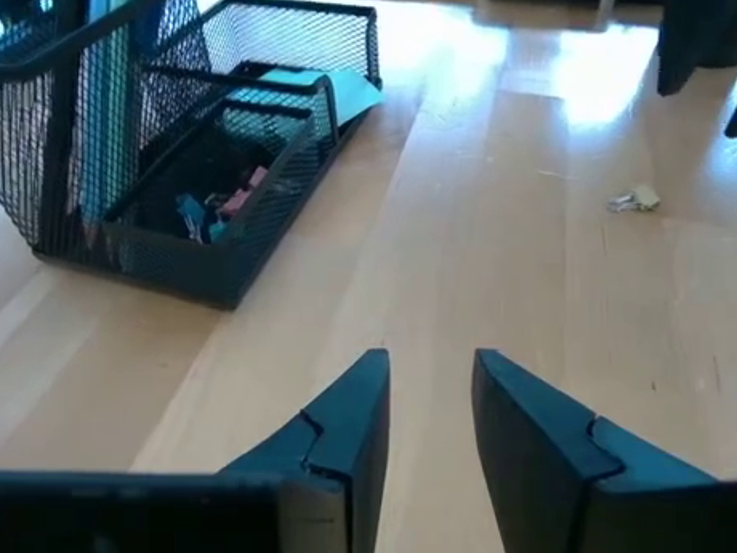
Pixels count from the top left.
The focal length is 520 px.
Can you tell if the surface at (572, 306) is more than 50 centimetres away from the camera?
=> no
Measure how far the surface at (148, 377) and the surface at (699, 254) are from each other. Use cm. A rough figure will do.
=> approx. 25 centimetres
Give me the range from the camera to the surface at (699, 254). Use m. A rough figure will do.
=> approx. 0.24 metres
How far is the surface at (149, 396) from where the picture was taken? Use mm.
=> approx. 195 millimetres
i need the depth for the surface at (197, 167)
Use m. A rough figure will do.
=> approx. 0.26 metres
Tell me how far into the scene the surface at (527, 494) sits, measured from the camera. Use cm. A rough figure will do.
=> approx. 7 centimetres
